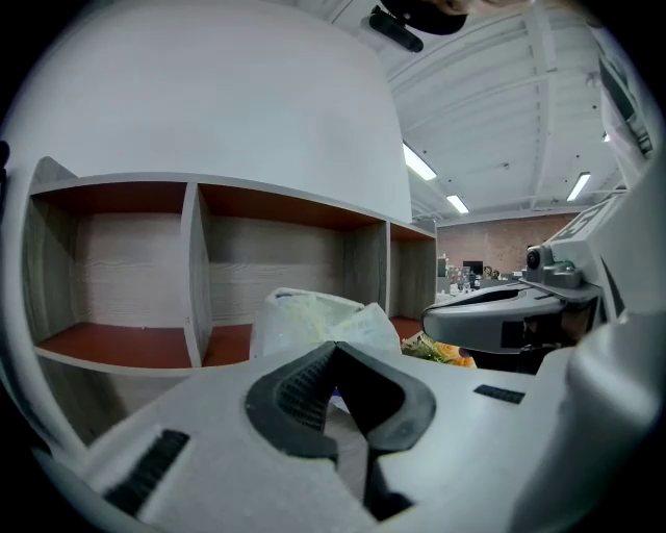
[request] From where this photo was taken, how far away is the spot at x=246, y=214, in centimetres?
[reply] Maybe 24.8 cm.
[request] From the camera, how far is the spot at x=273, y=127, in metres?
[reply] 0.275 m or so.
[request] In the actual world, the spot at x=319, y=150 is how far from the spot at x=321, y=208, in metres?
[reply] About 0.237 m, straight-line.
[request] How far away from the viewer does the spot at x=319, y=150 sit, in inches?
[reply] It's about 13.6 in away.
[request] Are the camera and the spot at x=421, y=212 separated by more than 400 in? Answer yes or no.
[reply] No
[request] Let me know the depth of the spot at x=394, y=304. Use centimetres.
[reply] Looks like 51.8 cm.
